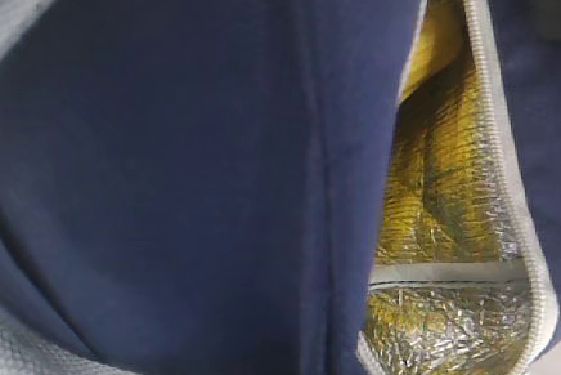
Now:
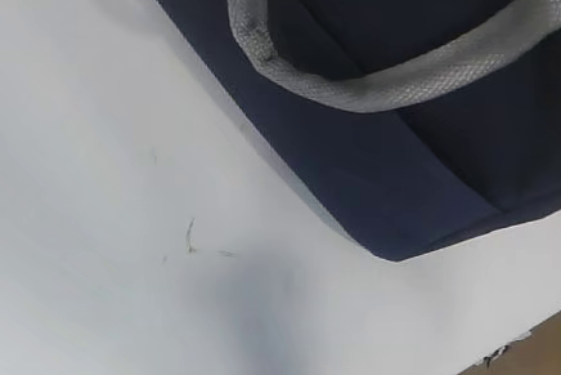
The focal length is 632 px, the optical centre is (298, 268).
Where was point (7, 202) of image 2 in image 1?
out of view
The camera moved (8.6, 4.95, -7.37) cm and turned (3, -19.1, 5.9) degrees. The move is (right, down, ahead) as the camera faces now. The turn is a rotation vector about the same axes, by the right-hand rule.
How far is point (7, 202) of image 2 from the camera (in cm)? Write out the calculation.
In image 1: out of view, so can't triangulate
Depth by eye ~ 35.8 cm
